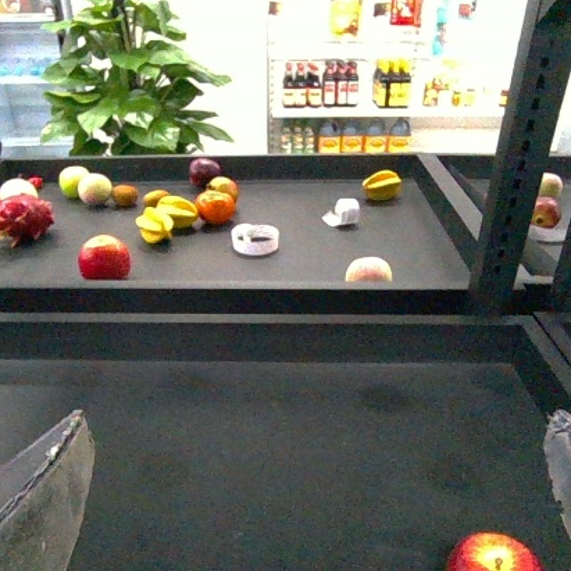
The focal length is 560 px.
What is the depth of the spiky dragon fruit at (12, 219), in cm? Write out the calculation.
Real size ≈ 11.4 cm
Edge pixels: (0, 239), (28, 196)
Apparent size = sqrt((28 - 0)^2 + (239 - 196)^2) = 51 px
Depth = focal length * real size / apparent size = 560 * 11.4 / 51 = 125.2 cm
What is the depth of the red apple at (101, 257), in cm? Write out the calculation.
Real size ≈ 9.1 cm
Edge pixels: (78, 257), (129, 257)
Apparent size = 129 - 78 = 51 px
Depth = focal length * real size / apparent size = 560 * 9.1 / 51 = 99.9 cm
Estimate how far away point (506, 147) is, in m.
0.676
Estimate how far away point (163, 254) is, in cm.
112.6
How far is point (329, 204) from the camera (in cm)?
133.6
